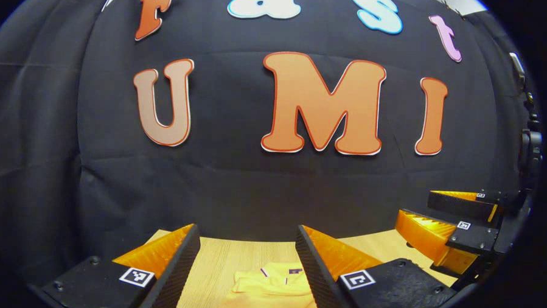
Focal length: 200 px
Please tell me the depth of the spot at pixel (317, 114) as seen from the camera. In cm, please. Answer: 34.2 cm
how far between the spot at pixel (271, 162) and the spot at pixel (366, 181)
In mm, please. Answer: 226 mm
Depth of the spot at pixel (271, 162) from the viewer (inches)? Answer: 15.3 in
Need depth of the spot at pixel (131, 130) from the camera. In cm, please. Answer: 38.1 cm
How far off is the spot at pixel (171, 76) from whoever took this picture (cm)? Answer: 33.5 cm
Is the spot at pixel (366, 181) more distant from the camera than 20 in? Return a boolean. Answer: False
